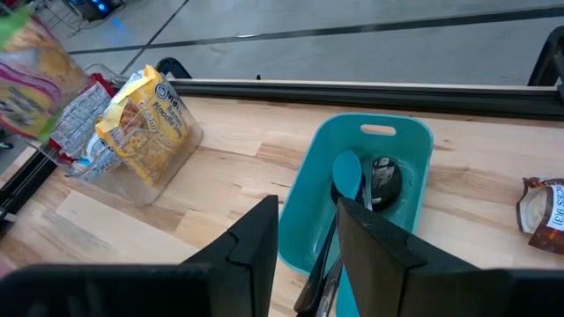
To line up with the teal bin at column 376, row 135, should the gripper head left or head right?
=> right
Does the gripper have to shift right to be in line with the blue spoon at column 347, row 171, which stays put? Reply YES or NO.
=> YES
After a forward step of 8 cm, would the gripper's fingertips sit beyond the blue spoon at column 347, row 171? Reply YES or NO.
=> NO
